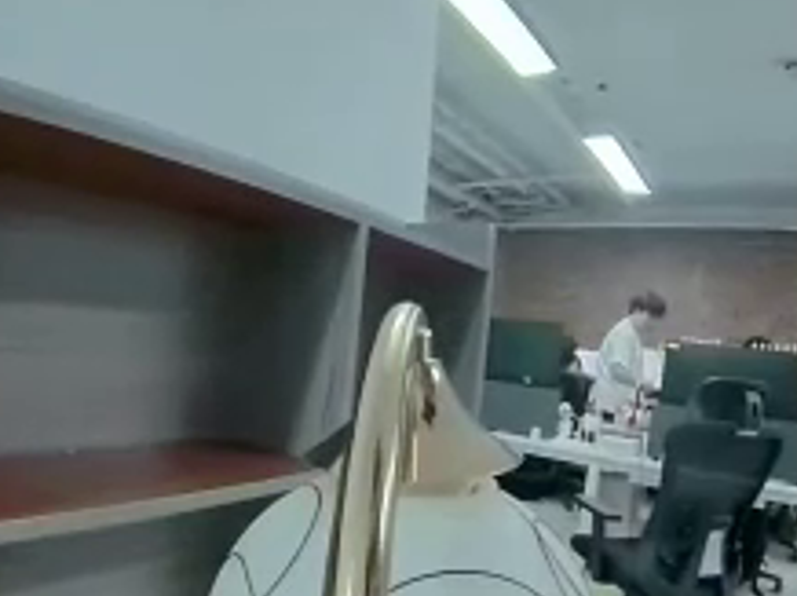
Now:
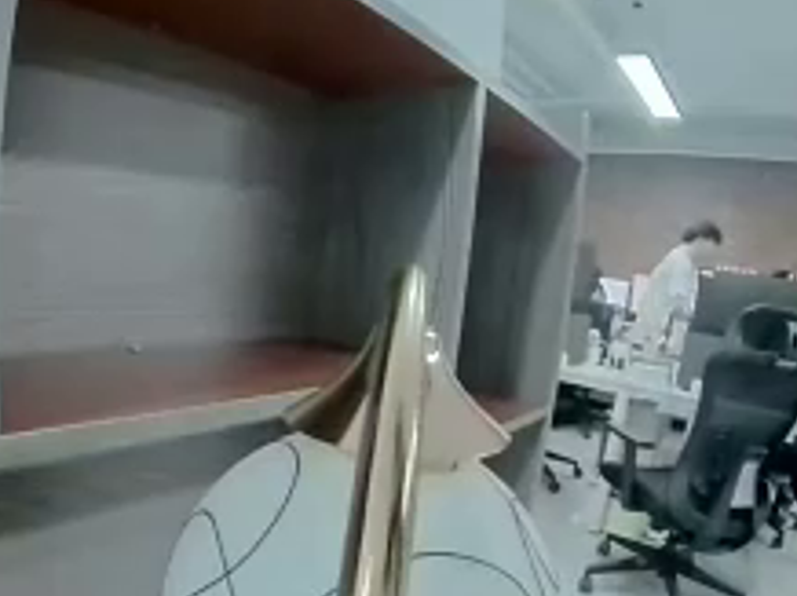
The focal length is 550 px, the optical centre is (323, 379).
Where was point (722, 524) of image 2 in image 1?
[690, 593]
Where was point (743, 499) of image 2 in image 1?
[712, 567]
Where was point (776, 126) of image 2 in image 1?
[744, 195]
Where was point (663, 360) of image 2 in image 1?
[632, 431]
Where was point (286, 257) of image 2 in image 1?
[207, 369]
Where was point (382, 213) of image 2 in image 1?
[286, 332]
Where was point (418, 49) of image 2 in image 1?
[304, 208]
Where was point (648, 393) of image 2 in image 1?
[619, 464]
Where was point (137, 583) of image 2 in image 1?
out of view
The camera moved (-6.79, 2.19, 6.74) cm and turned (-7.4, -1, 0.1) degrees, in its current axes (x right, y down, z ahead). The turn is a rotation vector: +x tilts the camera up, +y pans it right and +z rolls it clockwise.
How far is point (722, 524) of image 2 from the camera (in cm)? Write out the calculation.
Match in image 1: (690, 593)
Lens distortion: too large to triangulate
Depth by eye ≈ 154.8 cm
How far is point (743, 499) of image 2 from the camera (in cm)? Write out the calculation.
Match in image 1: (712, 567)
Lens distortion: too large to triangulate
Depth by eye ≈ 153.6 cm
